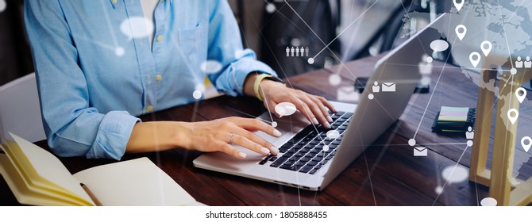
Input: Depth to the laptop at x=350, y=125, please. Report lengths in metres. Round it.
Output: Estimated at 1.09 m.
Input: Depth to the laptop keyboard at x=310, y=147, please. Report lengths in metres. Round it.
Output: Estimated at 1.21 m.
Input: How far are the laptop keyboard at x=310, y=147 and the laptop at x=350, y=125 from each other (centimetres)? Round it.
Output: approx 14 cm
